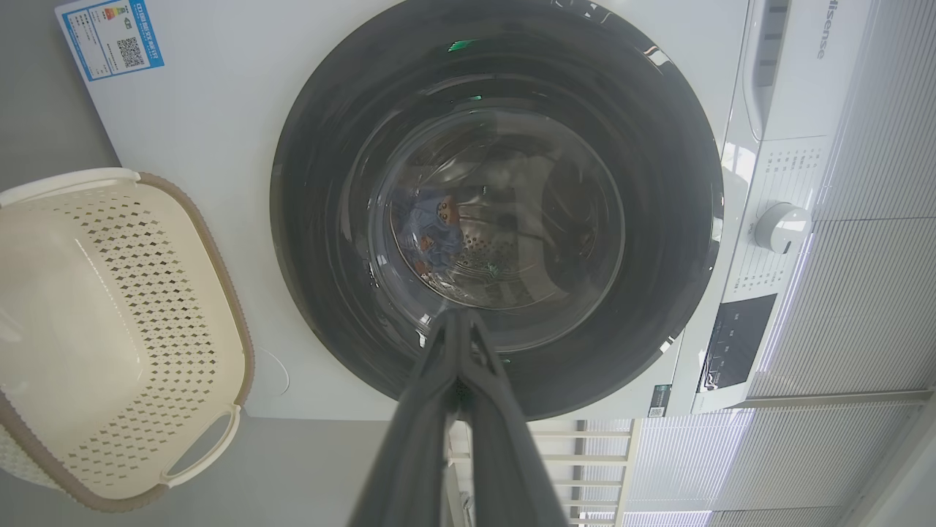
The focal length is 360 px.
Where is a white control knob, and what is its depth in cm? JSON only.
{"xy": [784, 225], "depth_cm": 35.5}
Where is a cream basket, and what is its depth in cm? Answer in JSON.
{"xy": [128, 353], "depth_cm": 41.0}
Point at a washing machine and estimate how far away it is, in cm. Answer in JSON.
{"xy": [537, 162], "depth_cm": 39.1}
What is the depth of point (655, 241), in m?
0.36
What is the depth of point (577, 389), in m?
0.42
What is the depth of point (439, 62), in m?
0.31
